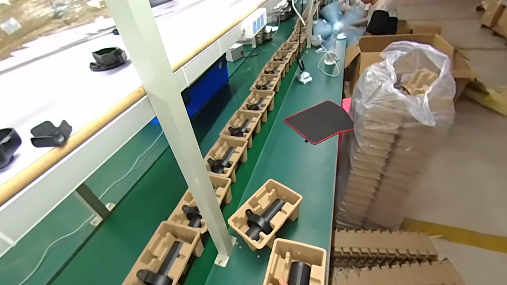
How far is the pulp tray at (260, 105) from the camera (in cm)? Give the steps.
Edges: (274, 95), (261, 119)
Actual size ≈ 16.2 cm
Size in the image = √((274 − 261)² + (119 − 95)²) = 27 px
Focal length ≈ 230 px
Depth = focal length × actual size ÷ size in the image = 230 × 16.2 ÷ 27 = 138.0 cm
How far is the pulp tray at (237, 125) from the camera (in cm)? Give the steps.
Edges: (261, 115), (247, 147)
Actual size ≈ 17.8 cm
Size in the image = √((261 − 247)² + (147 − 115)²) = 35 px
Depth = focal length × actual size ÷ size in the image = 230 × 17.8 ÷ 35 = 117.0 cm
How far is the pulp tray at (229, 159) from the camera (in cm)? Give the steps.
Edges: (235, 137), (219, 175)
Actual size ≈ 18.1 cm
Size in the image = √((235 − 219)² + (175 − 137)²) = 41 px
Depth = focal length × actual size ÷ size in the image = 230 × 18.1 ÷ 41 = 101.5 cm
